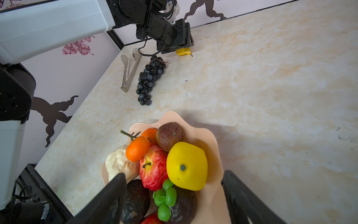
How far across, left or right, is the lemon at (185, 164) from the jaws?

Estimate: 18 mm right.

Would the gripper still be short of the lemon at (185, 164) after advancing 90 mm in the direction it points? Write 1 for yes and 0 for no.

0

